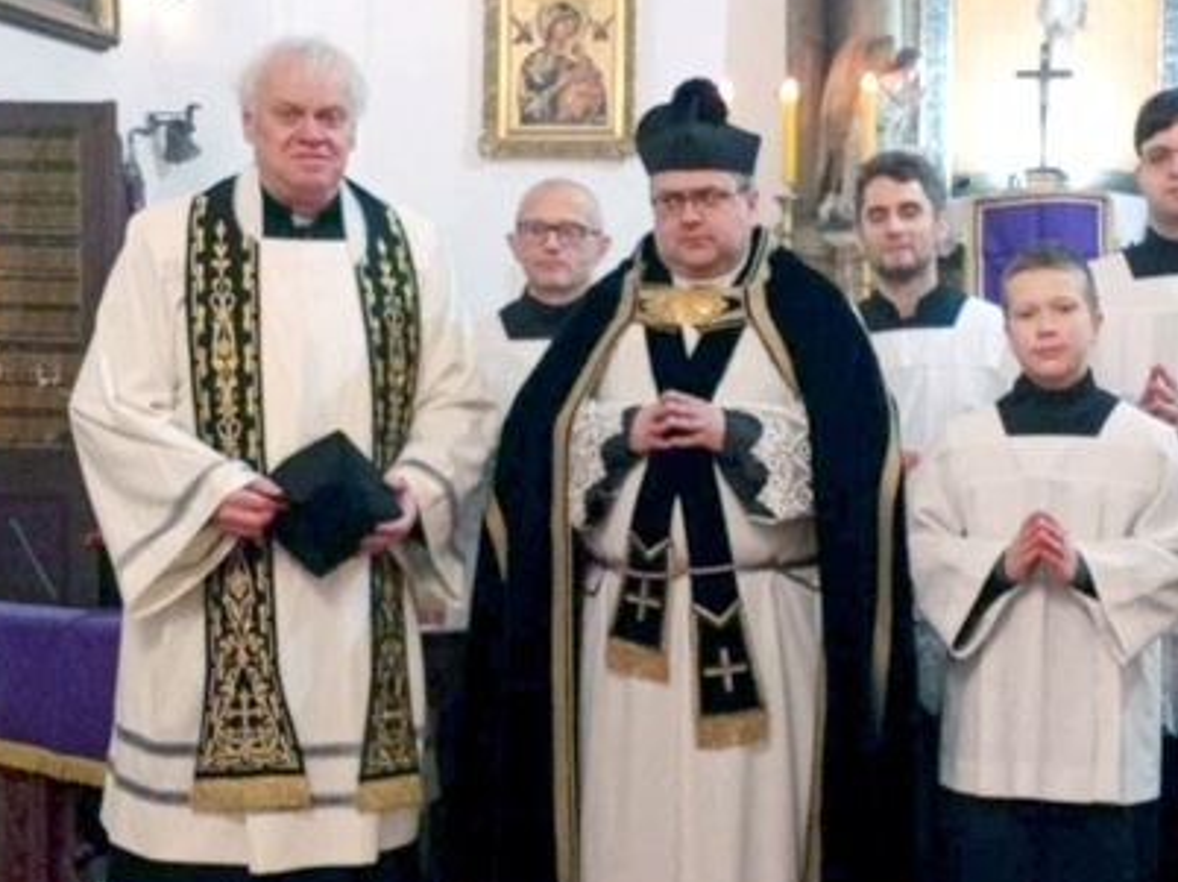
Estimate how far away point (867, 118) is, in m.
8.719
